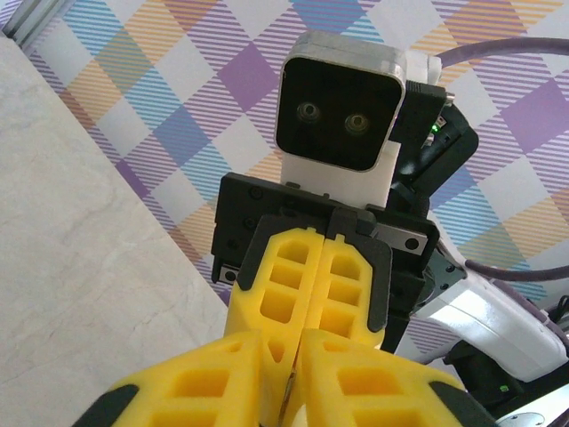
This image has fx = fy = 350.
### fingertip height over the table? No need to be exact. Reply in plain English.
The tips are 35 cm up.

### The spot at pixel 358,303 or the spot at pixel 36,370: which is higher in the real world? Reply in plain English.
It's the spot at pixel 358,303.

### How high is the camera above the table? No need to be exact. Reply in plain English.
It's 40 cm up.

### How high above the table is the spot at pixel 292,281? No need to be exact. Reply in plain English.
Its height is 35 cm.

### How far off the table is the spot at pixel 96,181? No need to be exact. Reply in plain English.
Its height is 0 cm.

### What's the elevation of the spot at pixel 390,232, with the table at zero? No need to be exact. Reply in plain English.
Its height is 38 cm.

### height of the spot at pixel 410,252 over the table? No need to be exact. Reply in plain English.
Its height is 39 cm.

